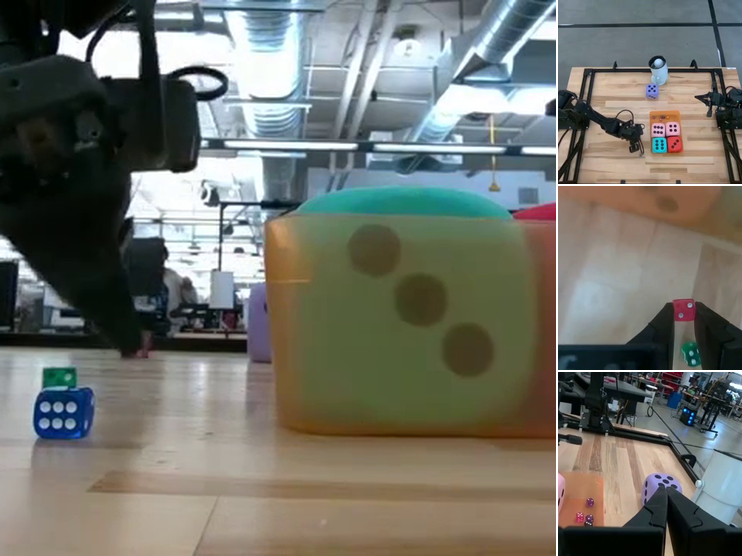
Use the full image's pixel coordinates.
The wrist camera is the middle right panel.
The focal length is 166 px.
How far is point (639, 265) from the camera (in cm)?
13.2
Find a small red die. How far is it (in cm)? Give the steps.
Position in the image: (683, 309)
Edges: (684, 299), (684, 321)
Apparent size = 321 - 299 = 22 px
Real size ~ 1.4 cm
Depth = focal length * real size / apparent size = 166 * 1.4 / 22 = 10.6 cm
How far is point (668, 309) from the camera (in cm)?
9.4
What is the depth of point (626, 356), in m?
0.035
